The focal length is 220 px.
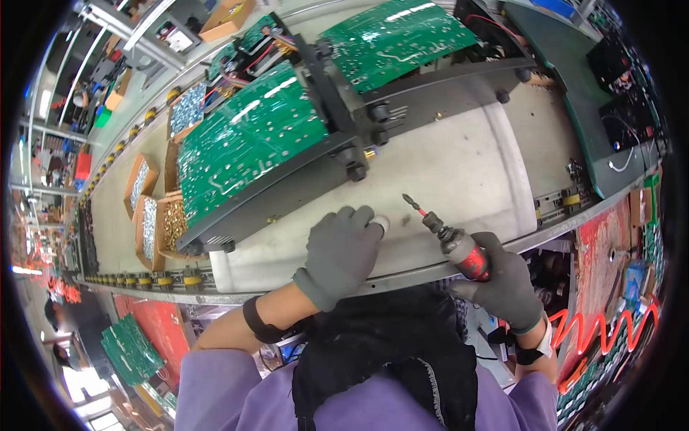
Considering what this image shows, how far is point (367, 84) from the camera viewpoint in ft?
0.880

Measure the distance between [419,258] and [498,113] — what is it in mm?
291

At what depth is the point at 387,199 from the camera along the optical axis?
12.31 inches

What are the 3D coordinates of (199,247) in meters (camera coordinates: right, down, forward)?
(-0.197, 0.052, 0.255)

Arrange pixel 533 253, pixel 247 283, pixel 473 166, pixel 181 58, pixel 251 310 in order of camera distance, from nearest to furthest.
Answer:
pixel 251 310 < pixel 473 166 < pixel 247 283 < pixel 181 58 < pixel 533 253

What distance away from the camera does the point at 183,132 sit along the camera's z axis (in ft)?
1.385

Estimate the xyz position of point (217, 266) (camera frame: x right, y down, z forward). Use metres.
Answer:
(-0.239, 0.109, 0.365)

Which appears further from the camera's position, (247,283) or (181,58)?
(181,58)

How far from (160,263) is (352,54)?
700 millimetres

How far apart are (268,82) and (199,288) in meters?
0.451

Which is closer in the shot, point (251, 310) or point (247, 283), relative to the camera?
point (251, 310)

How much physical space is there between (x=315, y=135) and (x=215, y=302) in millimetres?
365

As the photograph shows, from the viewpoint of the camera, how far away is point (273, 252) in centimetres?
34.2

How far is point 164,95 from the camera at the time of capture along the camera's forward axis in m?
0.469

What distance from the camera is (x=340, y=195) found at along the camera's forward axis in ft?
1.059

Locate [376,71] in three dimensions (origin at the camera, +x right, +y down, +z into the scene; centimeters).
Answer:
(4.8, -19.3, 26.1)

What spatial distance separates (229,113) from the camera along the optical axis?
0.262 m

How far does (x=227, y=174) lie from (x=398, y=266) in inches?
10.49

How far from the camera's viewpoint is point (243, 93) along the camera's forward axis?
0.263 metres

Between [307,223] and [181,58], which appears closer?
[307,223]

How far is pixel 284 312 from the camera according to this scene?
0.238 m

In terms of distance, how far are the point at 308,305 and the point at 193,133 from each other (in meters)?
0.312

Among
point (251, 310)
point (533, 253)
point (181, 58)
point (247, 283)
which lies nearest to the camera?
point (251, 310)
